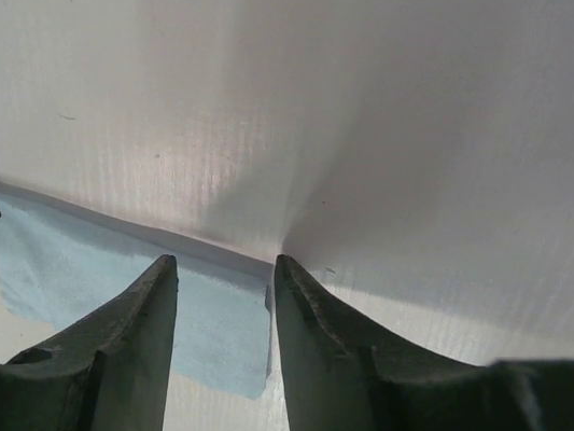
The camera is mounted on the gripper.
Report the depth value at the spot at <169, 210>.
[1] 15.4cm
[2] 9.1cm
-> 1
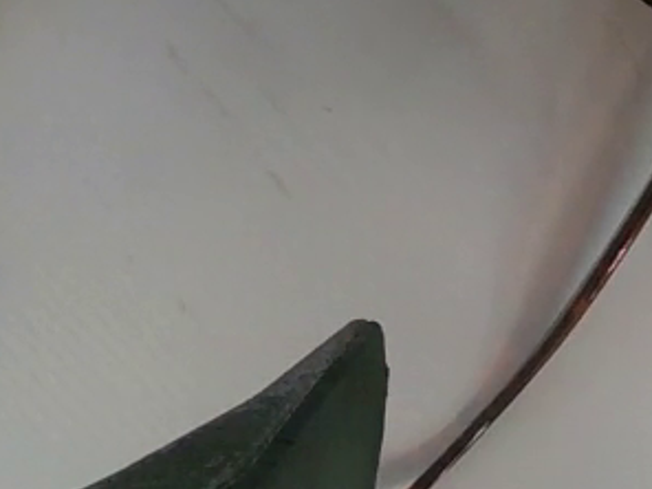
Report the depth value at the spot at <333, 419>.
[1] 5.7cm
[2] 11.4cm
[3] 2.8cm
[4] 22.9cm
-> 2
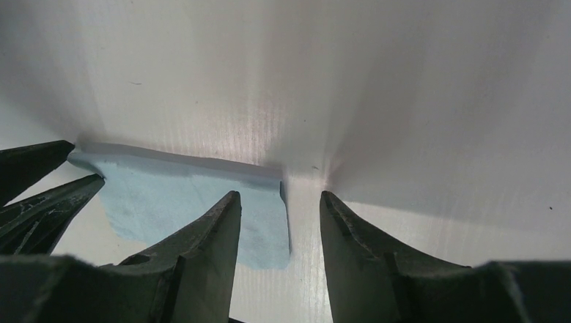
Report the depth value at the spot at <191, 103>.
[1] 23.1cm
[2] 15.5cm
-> 2
